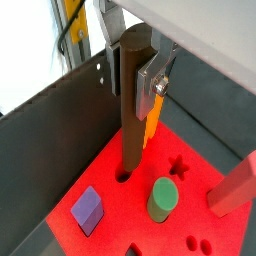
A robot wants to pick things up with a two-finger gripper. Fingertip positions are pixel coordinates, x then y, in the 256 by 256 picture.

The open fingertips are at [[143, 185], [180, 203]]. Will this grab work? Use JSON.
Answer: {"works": true}

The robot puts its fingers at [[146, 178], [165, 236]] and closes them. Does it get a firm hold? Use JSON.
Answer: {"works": true}

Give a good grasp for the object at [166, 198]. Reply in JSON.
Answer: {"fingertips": [[145, 185], [176, 220]]}

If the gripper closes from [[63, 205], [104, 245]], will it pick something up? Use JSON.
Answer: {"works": true}

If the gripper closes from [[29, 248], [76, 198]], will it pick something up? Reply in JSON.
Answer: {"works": false, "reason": "slips"}

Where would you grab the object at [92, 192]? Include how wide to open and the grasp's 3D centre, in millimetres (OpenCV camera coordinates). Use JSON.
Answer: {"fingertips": [[67, 238], [109, 192]], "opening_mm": 68, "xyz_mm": [-48, 88, 211]}

